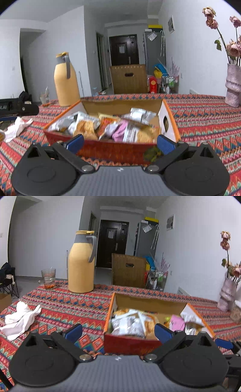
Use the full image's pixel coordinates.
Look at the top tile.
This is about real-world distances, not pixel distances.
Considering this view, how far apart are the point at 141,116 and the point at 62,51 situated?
3134 millimetres

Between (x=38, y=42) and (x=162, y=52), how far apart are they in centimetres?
372.1

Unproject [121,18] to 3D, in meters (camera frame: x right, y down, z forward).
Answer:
(0.014, -3.364, 3.192)

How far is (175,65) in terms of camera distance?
1.878 meters

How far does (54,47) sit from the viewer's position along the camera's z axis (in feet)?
7.822

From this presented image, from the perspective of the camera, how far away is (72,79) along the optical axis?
55.8 cm

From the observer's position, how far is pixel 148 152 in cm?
19.1

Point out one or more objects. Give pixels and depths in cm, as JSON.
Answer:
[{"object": "open cardboard box", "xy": [114, 148], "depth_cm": 20.0}]

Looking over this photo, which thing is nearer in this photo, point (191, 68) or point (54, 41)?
point (191, 68)

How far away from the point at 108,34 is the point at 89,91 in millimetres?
2926

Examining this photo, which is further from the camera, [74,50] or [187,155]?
[74,50]

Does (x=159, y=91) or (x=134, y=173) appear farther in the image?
(x=159, y=91)

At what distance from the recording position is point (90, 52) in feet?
8.614

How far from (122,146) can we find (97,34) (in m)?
3.883

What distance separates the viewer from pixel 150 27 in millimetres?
2403

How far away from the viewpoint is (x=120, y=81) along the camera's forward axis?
1127 mm

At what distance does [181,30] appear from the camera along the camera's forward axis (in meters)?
1.215

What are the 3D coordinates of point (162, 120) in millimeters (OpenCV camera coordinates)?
(128, 35, 331)
